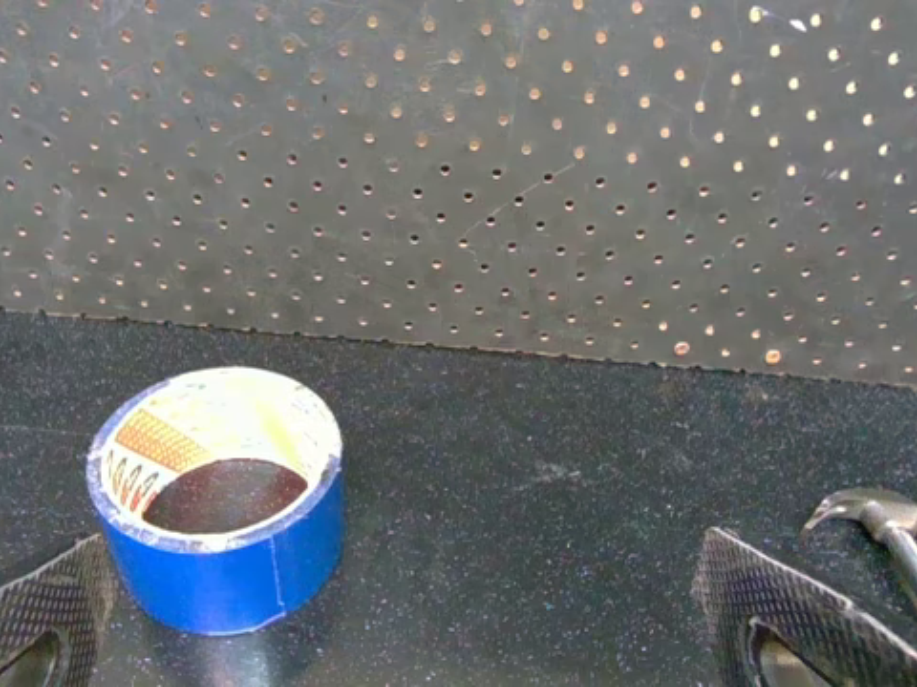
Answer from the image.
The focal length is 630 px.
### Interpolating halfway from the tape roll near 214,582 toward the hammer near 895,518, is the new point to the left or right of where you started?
right

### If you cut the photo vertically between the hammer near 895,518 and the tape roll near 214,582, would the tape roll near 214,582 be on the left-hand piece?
yes

